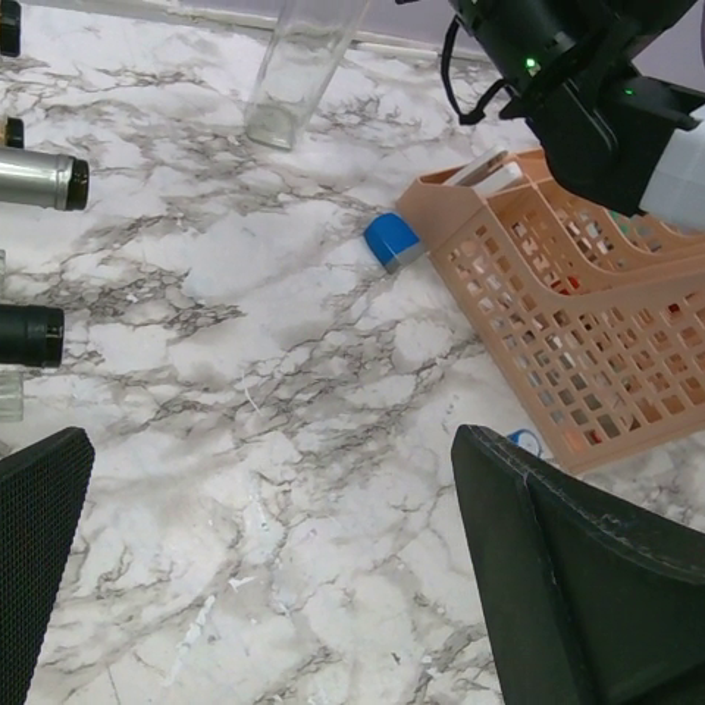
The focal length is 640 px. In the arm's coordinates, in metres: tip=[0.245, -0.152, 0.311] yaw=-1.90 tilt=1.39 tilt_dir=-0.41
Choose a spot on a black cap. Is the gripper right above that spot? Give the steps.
Black cap: at (8, 43)
Going straight down, the gripper lands at: (87, 604)
Offset right in the image ≈ -0.104 m
Offset up in the image ≈ 0.256 m
Image right, in the arm's axes = (cos(yaw), sin(yaw)) = (cos(-1.90), sin(-1.90)) = (-0.323, -0.946)
Image up, in the arm's axes = (-sin(yaw), cos(yaw)) = (0.946, -0.323)
Move = offset right × image right + offset up × image up = -0.104 × (-0.323, -0.946) + 0.256 × (0.946, -0.323) = (0.276, 0.016) m
Goal = tip + move = (0.245, -0.152) + (0.276, 0.016) = (0.521, -0.136) m
Length of the move = √(0.276² + 0.016²) = 0.276 m
Lined up (within 0.02 m)? 0.276 ≥ 0.02, so no
